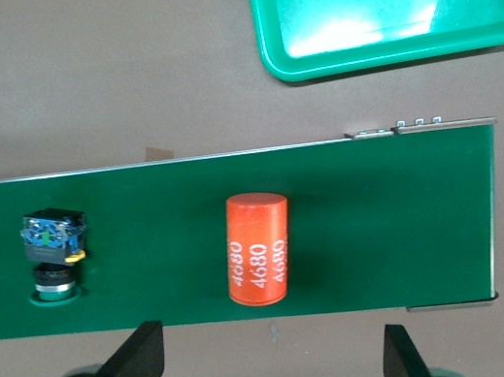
(1) After spinning the image half a turn, is the green tray near <330, 18> on the left-hand side?
A) yes
B) no
Solution: A
(2) If one arm comes in from the left edge of the photo and another from the right, which arm is farther from the green tray near <330, 18>, left or right?
A) left
B) right
Solution: A
